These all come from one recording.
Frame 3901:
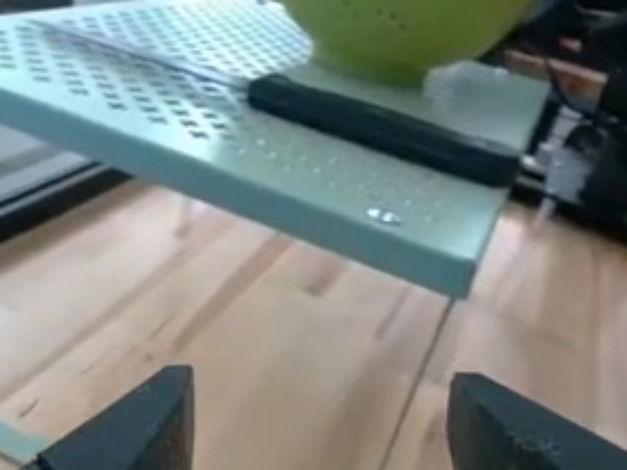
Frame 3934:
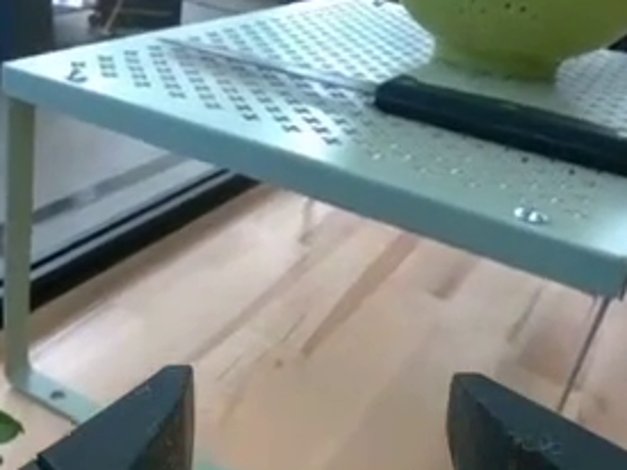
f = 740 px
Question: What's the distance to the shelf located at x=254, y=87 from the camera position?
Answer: around 28.9 centimeters

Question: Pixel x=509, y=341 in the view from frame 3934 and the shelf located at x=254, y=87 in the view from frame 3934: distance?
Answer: around 23.6 centimeters

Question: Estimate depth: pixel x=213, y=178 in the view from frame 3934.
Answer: around 55.0 centimeters

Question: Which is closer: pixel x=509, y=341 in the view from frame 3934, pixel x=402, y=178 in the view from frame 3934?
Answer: pixel x=402, y=178 in the view from frame 3934

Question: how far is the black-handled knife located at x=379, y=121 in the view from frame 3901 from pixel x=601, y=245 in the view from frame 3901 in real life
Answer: around 48.0 centimeters

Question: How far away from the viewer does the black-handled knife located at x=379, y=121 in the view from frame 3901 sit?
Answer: around 27.7 centimeters

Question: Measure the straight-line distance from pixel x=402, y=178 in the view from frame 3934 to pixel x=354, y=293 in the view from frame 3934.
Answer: around 24.3 centimeters

